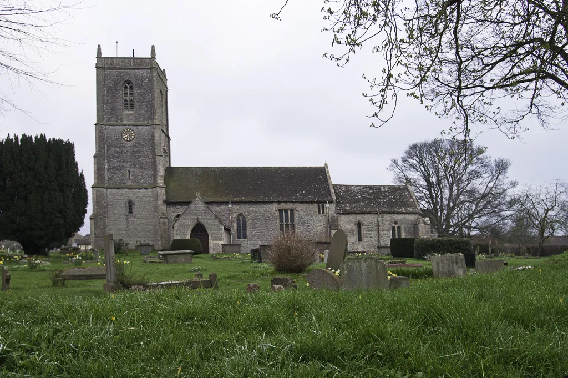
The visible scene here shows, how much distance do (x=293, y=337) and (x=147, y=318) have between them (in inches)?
54.9

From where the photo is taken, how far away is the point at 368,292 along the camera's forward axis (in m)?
5.44

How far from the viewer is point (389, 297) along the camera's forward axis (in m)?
4.95

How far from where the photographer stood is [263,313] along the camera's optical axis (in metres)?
4.17

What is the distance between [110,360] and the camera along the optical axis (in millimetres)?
3205

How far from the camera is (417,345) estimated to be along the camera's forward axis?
3.47 metres

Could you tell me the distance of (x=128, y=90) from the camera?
36.6 meters

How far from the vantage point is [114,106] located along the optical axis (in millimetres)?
36125

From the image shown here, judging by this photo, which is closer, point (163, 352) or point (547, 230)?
point (163, 352)

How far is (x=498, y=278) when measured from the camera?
20.3 feet

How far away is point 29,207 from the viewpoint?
106 feet

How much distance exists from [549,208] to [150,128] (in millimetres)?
30201

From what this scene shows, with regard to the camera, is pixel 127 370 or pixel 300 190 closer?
pixel 127 370

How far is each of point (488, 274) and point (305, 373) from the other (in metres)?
5.40

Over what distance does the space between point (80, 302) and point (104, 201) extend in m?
32.2

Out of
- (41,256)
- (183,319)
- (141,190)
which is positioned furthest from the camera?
(141,190)

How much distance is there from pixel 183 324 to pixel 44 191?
111 ft

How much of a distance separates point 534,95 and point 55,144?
34.3 meters

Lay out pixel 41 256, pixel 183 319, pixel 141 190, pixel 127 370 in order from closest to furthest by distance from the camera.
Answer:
pixel 127 370 → pixel 183 319 → pixel 41 256 → pixel 141 190

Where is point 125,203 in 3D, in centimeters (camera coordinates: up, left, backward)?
(-114, 1208, -3497)

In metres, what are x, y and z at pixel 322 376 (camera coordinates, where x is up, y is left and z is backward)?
(-1.23, -0.25, -3.03)

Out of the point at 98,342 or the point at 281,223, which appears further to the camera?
the point at 281,223

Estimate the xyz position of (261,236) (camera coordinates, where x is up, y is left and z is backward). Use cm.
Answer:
(-374, 178, -3650)
